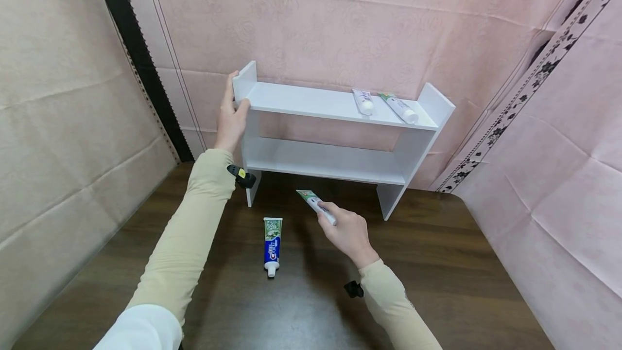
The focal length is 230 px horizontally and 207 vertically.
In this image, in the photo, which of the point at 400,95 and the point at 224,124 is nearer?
the point at 224,124

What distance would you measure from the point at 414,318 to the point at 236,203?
52.8 centimetres

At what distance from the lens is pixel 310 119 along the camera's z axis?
2.165 feet

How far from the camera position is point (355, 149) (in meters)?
0.668

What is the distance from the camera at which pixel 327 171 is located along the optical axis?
1.900 ft

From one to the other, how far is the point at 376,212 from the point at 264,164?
38.7 centimetres

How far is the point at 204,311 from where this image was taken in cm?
45.4

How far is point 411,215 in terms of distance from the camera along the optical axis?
2.388ft

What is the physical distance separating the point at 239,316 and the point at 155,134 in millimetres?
604

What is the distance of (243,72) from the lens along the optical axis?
44.7 centimetres

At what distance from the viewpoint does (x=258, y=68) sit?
56.2 cm

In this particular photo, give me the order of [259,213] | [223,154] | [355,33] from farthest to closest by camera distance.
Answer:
1. [259,213]
2. [355,33]
3. [223,154]

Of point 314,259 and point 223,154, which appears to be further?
point 314,259

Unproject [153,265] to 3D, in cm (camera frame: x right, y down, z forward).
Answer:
(-20.4, 12.8, 29.6)

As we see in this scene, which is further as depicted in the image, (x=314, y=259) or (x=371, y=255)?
(x=314, y=259)

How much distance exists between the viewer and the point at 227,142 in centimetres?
40.4

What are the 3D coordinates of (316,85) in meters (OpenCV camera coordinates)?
(0.010, -0.257, 0.594)

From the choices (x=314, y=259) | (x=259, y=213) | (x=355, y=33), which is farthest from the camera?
(x=259, y=213)

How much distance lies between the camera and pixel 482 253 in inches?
25.30

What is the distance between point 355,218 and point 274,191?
406 millimetres

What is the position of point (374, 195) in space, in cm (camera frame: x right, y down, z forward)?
(20.8, 7.7, 78.2)

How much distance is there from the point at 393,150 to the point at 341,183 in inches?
9.07

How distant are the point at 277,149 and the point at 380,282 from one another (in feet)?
1.362
